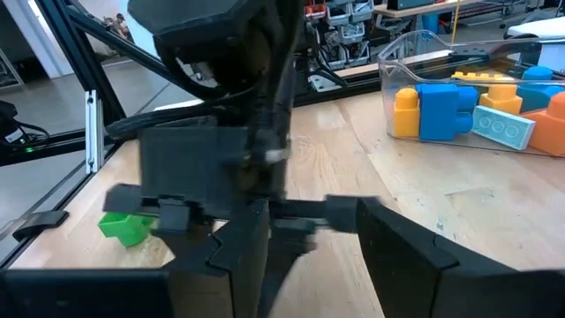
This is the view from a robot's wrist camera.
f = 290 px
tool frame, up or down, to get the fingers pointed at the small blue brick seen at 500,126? down
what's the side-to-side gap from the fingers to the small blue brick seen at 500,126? right 23.4 centimeters
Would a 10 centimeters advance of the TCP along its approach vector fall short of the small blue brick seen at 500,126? yes
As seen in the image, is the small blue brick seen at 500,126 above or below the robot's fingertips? above
